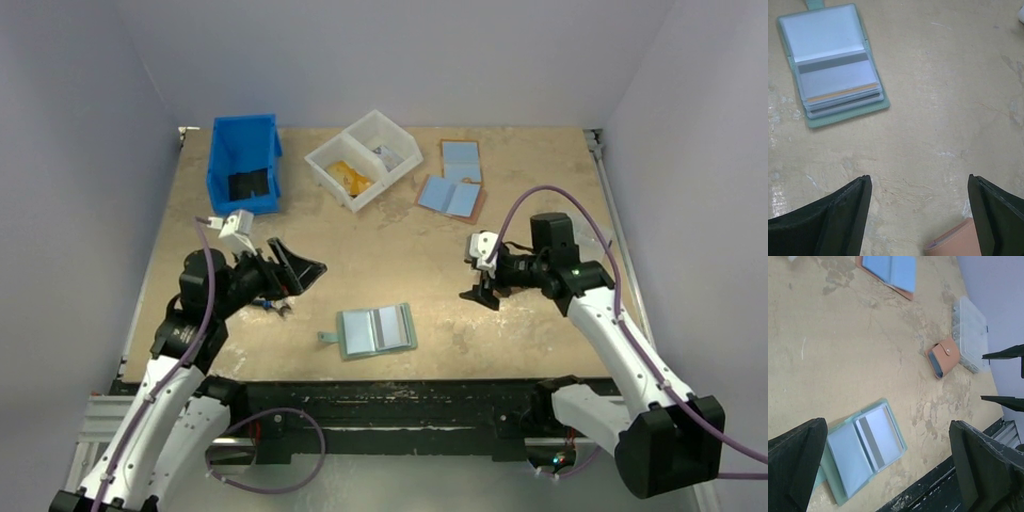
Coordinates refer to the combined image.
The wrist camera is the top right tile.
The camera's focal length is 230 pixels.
how far sideways is the salmon-pink snap wallet at (x=954, y=245) from the tool tip
a. left 3.8 cm
b. right 3.8 cm
b
How far should the end effector advance along its axis to be level with the salmon-pink snap wallet at (x=954, y=245), in centimetres?
2.2 cm
